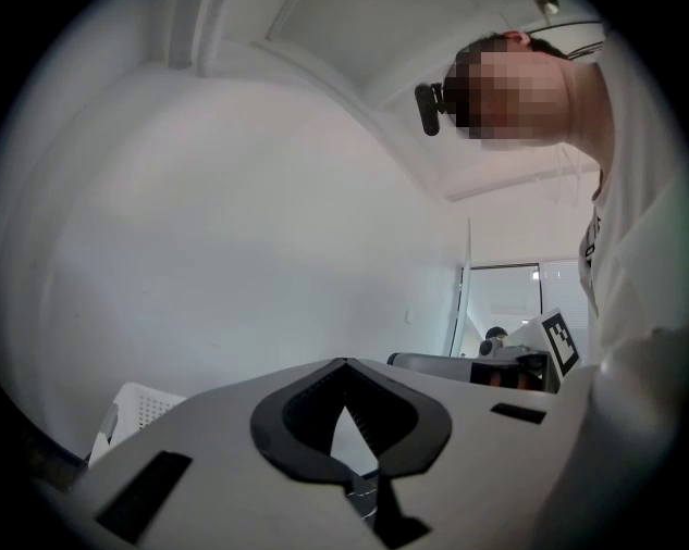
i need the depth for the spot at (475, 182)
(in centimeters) Maybe 165 cm.
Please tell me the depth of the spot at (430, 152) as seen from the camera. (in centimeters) About 163 cm.
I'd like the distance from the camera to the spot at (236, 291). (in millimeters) 507 mm, roughly.
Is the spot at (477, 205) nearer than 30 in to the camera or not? No.
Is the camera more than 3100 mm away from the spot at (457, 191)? No.
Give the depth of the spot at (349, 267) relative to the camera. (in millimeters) The depth is 797 mm.
